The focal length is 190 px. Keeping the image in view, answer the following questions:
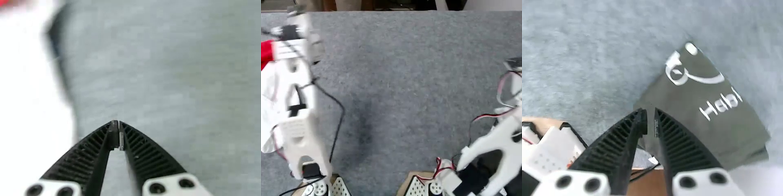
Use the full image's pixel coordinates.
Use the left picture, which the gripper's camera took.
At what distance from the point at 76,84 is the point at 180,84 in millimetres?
117

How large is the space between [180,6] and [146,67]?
7.0 cm

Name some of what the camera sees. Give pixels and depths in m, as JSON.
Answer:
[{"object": "white shirt", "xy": [28, 106], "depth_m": 0.209}]

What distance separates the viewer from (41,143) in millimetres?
222

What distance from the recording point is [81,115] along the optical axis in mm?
216

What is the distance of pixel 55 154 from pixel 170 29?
196mm

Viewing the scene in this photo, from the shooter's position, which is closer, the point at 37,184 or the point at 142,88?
the point at 37,184

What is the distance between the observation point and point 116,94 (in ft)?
0.683

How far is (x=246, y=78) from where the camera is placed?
210 millimetres

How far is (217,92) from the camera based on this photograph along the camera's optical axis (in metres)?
0.213

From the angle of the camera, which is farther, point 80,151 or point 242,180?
point 242,180

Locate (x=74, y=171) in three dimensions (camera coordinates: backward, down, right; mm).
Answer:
(-83, 34, -23)

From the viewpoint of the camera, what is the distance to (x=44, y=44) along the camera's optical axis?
19.7 cm

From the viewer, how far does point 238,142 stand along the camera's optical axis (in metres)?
0.229

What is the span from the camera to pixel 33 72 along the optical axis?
0.656 ft

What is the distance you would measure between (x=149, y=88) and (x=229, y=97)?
0.306 feet

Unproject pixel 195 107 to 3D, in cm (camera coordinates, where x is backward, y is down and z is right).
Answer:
(-21.6, 1.4, 8.1)
